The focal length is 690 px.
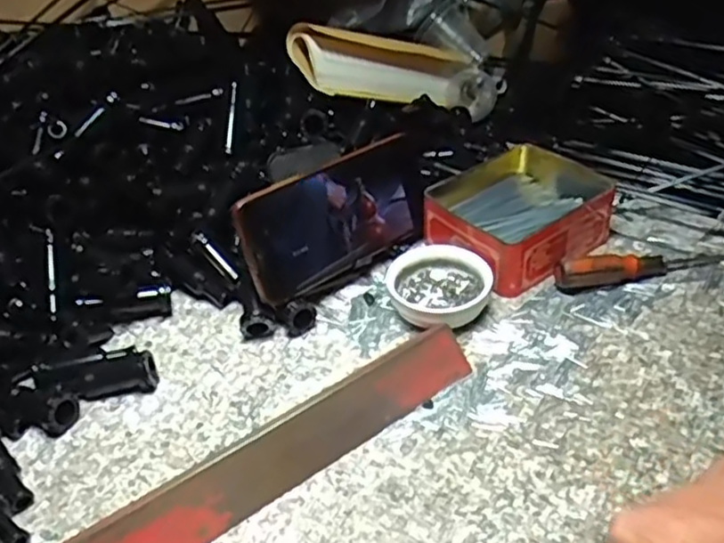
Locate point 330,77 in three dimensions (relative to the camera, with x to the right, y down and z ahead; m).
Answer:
(-0.029, -0.180, 0.645)

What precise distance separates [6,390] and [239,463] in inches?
6.85

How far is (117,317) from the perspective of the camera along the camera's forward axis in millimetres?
512

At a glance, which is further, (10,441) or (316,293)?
(316,293)

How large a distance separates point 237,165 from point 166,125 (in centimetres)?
6.7

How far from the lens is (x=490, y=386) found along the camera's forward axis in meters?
0.441

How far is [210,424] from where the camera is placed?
0.436 m

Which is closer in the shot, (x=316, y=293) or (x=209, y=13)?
(x=316, y=293)

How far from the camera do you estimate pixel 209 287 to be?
0.528 m

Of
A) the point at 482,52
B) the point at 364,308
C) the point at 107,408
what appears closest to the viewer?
the point at 107,408

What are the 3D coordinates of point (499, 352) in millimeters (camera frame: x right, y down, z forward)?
(92, 55, 465)

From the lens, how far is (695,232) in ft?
1.810

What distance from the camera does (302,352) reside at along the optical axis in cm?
48.1

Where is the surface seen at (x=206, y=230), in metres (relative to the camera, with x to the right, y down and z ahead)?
(-0.119, -0.031, 0.532)

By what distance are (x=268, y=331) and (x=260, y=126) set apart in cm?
18.7

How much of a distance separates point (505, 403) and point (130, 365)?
0.245m

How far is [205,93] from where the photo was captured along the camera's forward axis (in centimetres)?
58.5

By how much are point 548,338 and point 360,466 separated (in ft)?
0.527

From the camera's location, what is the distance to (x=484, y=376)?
44.7 cm

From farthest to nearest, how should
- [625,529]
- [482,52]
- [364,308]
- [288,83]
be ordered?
[482,52] > [288,83] > [364,308] > [625,529]

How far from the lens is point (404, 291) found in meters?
0.511

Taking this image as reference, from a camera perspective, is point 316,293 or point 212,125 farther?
point 212,125

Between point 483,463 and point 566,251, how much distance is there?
200mm
